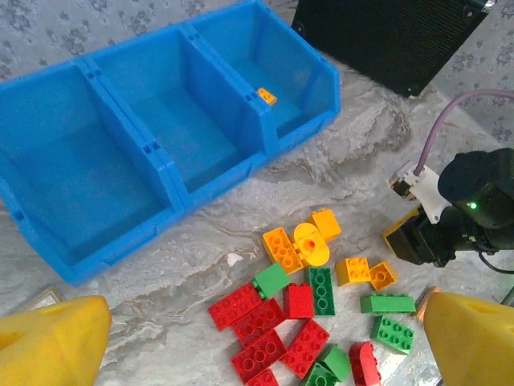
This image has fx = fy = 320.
Someone sees this photo reflected in a mirror. Which half, left or right, should they look at to find the part of the blue tray located at (124, 137)? -> right
Someone directly behind the camera, looking where it looks, wants to face the smaller green brick located at (388, 331). Should they turn left or right? -> right
Would you agree or disagree with calling it a mistake to say the smaller green brick located at (388, 331) is left of the gripper from the camera's view? -> agree
